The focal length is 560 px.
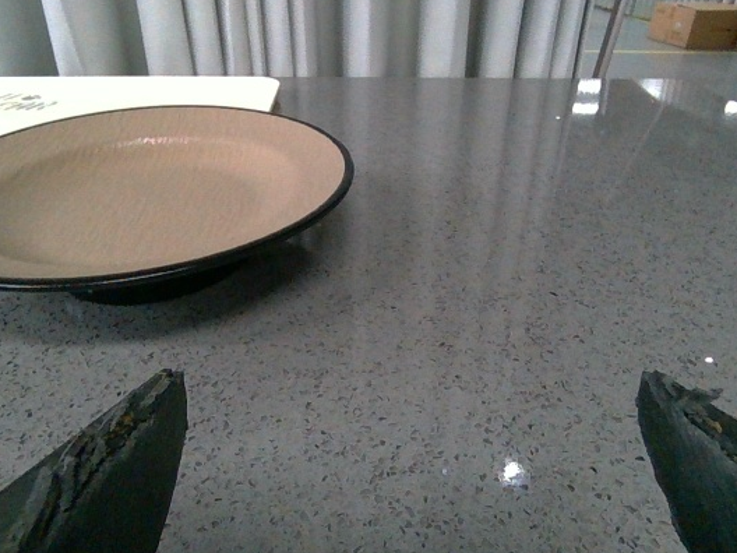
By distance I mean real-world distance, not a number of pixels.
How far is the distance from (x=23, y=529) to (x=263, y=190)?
272 millimetres

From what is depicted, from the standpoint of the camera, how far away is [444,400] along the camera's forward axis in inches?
8.63

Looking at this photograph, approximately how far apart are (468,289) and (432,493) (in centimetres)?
12.6

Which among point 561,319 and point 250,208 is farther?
point 250,208

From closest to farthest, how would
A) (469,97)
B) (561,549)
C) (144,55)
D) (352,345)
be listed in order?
(561,549) < (352,345) < (469,97) < (144,55)

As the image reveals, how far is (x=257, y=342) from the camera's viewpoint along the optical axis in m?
0.247

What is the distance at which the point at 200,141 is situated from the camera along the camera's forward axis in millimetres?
365

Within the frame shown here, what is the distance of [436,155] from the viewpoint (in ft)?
1.509

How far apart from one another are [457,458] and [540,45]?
644 mm

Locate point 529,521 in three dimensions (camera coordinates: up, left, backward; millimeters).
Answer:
(-76, -50, -175)

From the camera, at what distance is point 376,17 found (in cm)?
66.5

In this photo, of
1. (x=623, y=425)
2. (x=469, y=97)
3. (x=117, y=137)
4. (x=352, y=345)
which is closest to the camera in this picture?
(x=623, y=425)

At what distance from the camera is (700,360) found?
0.242m

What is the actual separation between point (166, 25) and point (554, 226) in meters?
0.525

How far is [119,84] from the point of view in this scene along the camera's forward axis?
2.004 ft

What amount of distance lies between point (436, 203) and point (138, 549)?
0.319 metres

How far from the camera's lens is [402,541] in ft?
0.553

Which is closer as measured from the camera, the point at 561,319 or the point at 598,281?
the point at 561,319

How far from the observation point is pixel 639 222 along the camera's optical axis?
1.171 feet

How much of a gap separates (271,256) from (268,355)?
3.37 inches

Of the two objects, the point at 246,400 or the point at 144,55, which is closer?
the point at 246,400

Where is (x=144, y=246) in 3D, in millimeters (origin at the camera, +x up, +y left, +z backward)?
(15, 112, -275)

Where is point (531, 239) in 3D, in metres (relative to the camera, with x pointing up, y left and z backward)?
(0.022, -0.098, -0.337)
